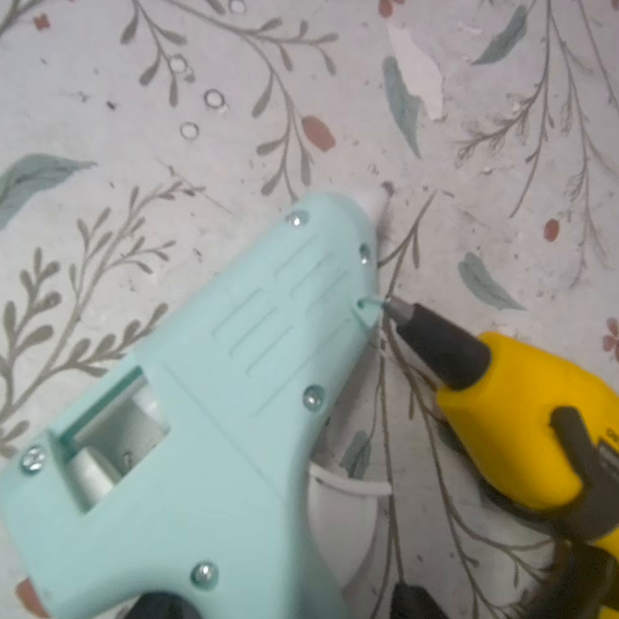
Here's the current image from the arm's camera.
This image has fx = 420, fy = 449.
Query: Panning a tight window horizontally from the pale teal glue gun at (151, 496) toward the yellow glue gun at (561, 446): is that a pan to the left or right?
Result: right
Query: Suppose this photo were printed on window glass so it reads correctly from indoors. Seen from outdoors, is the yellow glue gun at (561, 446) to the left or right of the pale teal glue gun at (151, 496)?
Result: left
